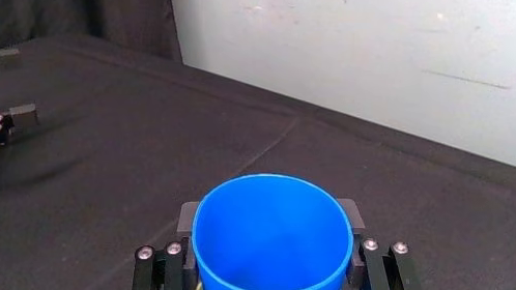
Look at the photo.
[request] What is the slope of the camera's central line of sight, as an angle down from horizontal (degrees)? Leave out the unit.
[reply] 34
